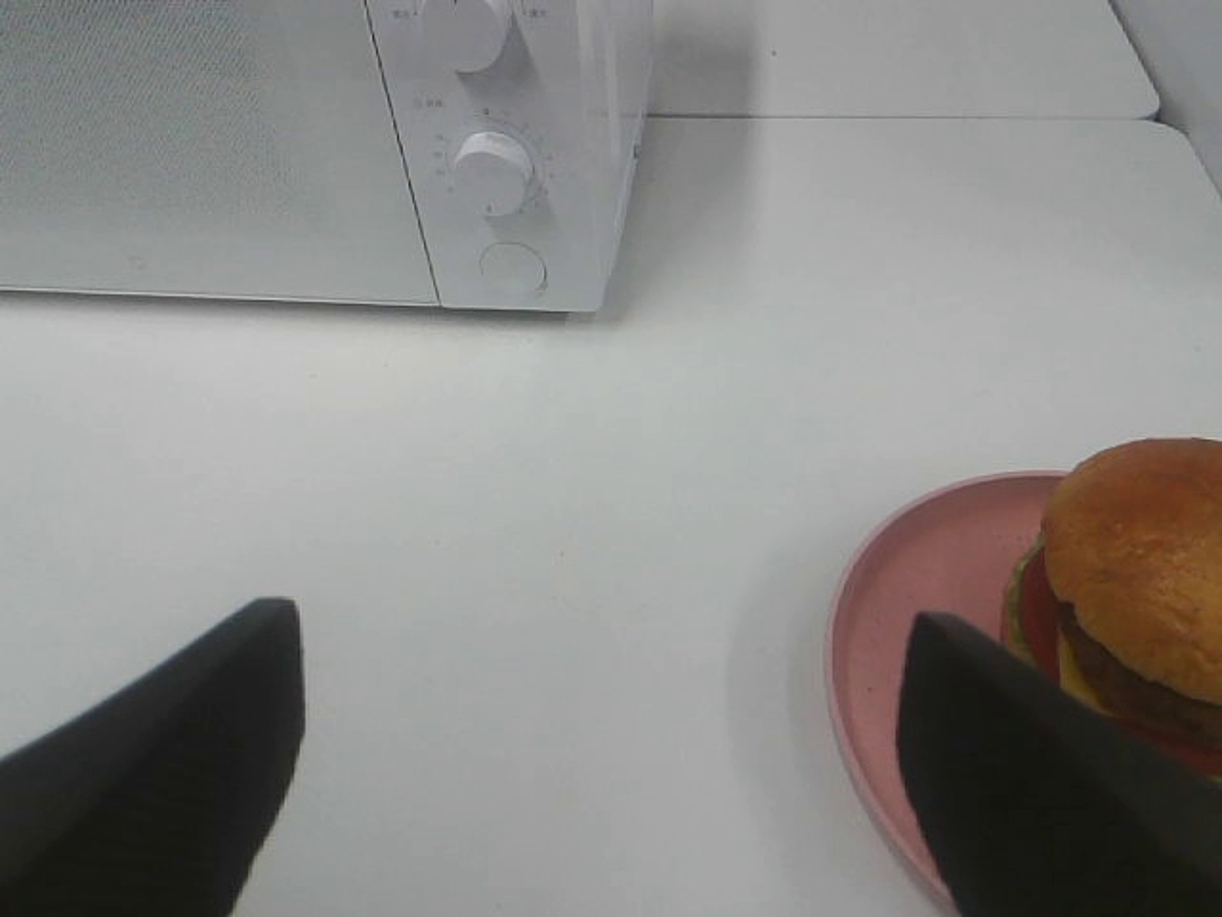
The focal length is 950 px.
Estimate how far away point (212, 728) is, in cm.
10.0
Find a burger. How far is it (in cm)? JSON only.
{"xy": [1104, 543], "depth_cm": 26.0}
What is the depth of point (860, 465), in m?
0.449
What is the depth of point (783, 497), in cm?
44.1
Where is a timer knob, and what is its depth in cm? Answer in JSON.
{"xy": [464, 29], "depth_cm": 40.1}
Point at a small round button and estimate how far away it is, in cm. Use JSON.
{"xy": [510, 266], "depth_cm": 51.2}
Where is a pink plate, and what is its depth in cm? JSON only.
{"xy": [944, 554], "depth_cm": 39.6}
